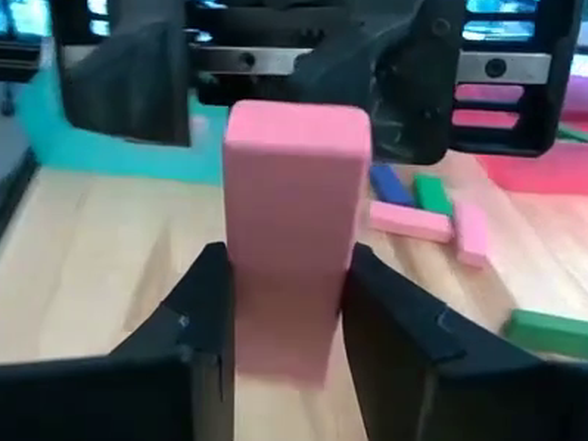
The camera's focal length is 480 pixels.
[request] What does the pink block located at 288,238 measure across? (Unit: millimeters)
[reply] 24 millimeters
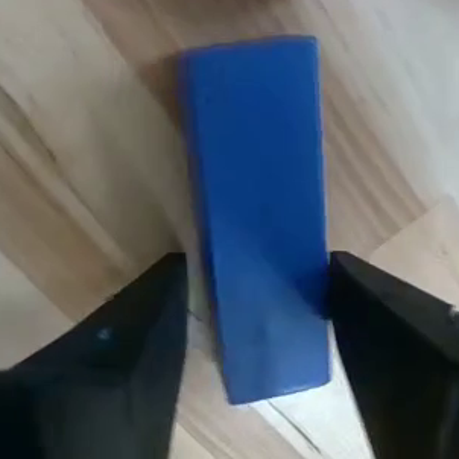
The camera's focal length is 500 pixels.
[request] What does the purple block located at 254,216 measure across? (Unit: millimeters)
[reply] 25 millimeters
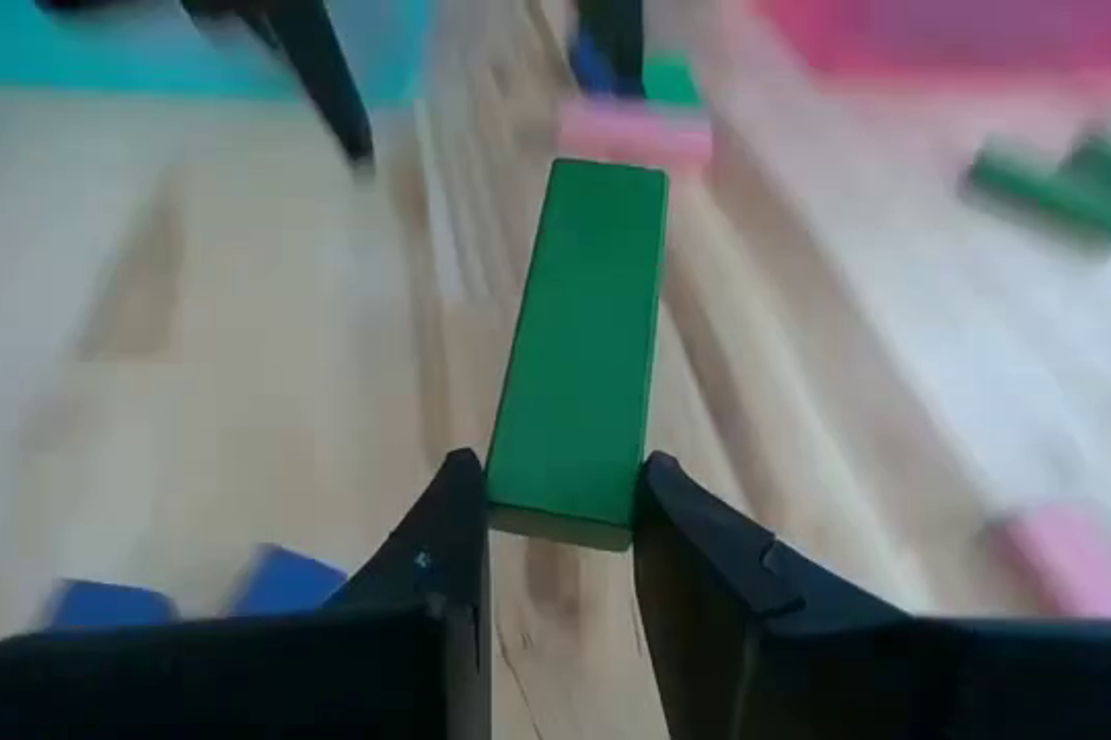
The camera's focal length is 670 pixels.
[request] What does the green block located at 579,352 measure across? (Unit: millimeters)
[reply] 24 millimeters
